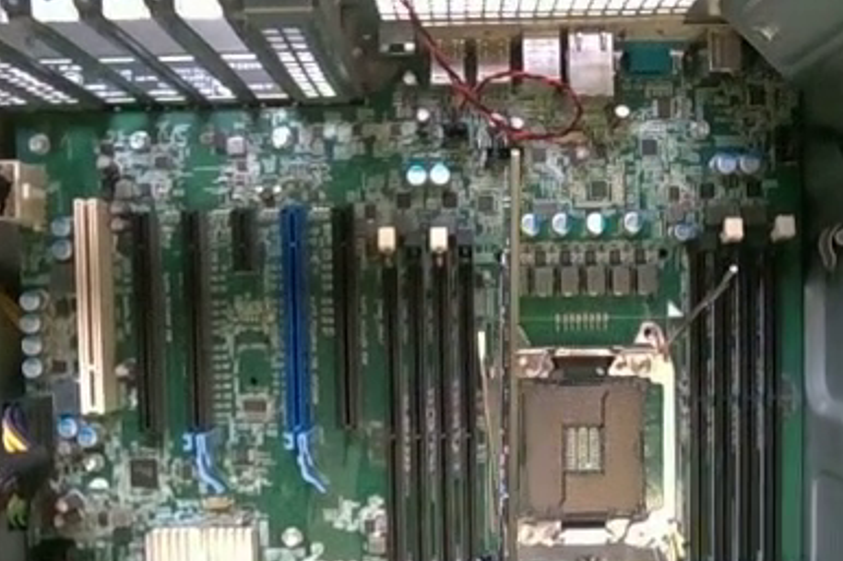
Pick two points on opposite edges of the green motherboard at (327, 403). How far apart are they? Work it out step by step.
True size ≈ 30.7 cm
Opposite edges: (55, 435), (797, 350)
Apparent size = sqrt((797 - 55)^2 + (435 - 350)^2) = 747 px
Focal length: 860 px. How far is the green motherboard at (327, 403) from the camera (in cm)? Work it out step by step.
Depth = focal length * true size / apparent size = 860 * 30.7 / 747 = 35.3 cm
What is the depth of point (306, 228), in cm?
35.2
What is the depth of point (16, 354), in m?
0.357
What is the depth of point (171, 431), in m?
0.359
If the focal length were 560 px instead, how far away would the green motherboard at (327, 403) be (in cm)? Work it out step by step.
Depth = focal length * true size / apparent size = 560 * 30.7 / 747 = 23.0 cm
